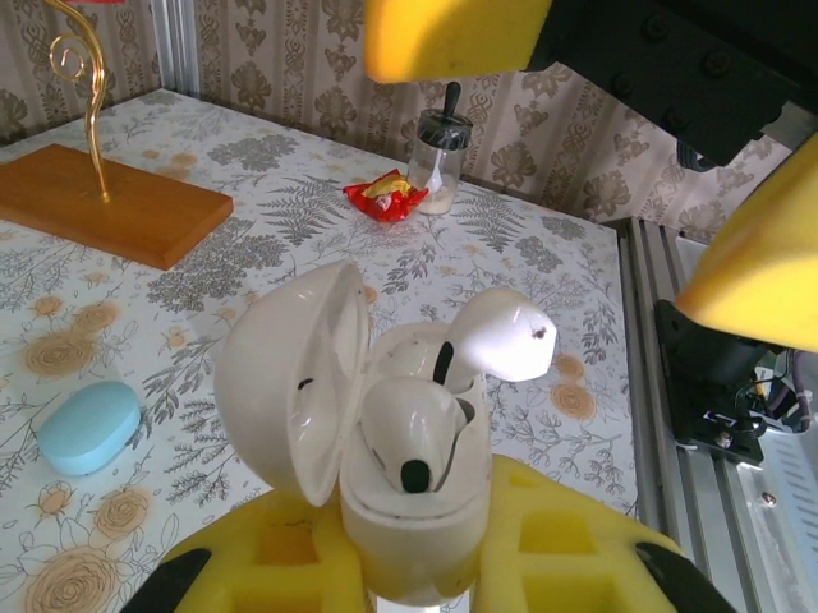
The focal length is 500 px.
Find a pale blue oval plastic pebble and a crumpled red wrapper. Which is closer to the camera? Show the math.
Pale blue oval plastic pebble: at (90, 425), depth ≈ 29.5 cm
Crumpled red wrapper: at (387, 194), depth ≈ 55.7 cm
Comparison: 29.5 < 55.7
Answer: pale blue oval plastic pebble
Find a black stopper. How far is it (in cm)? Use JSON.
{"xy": [445, 129], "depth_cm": 55.1}
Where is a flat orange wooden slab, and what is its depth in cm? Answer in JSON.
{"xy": [110, 208], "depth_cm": 47.3}
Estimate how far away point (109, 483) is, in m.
0.30
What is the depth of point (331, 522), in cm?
6.7
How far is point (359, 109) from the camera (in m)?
0.74
